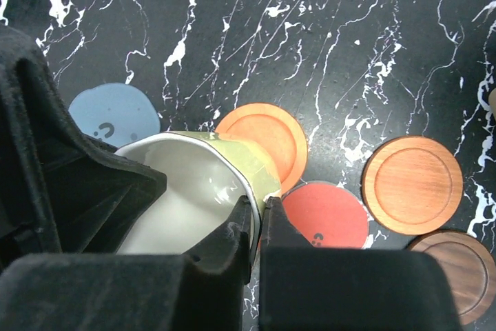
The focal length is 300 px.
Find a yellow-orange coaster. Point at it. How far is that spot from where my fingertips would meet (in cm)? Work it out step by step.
Where the fingertips would meet: pixel (259, 204), depth: about 14.9 cm
Yellow-orange coaster: pixel (411, 178), depth: about 27.0 cm
Forward = object depth - fingertip depth = 27.0 - 14.9 = 12.1 cm
Right of the fingertips: about 13.1 cm
Down from the fingertips: about -0.8 cm
Distance = sqrt(forward^2 + right^2 + down^2) = sqrt(12.1^2 + 13.1^2 + (-0.8)^2) = 17.9 cm
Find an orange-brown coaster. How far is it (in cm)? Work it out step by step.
Location: (460, 253)
Edges: (436, 232), (489, 306)
Span in pixels = sqrt((489 - 436)^2 + (306 - 232)^2) = 91 px
Physical span: about 8.3 cm
Distance from the camera = focal length * physical span / span in pixels = 300 * 8.3 / 91 = 27.4 cm
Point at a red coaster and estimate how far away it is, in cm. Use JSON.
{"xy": [326, 213], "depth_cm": 27.7}
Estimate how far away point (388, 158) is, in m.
0.269
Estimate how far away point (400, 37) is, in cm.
27.3
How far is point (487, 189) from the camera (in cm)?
27.3
